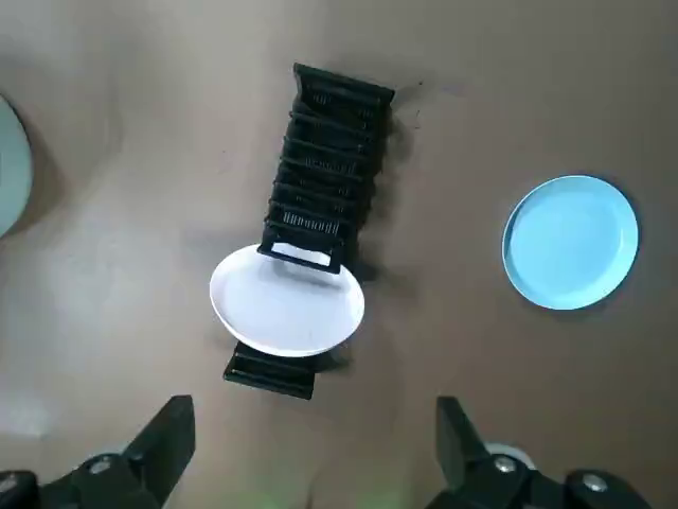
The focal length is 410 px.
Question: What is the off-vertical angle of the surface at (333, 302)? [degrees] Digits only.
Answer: 22

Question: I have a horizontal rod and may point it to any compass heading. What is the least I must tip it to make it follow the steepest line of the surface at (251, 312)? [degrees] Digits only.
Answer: 74

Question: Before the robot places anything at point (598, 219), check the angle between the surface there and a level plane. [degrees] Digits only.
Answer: 1

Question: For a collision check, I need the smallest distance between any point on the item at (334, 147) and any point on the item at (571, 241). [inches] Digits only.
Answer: 7.4

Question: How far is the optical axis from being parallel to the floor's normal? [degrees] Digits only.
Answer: 10

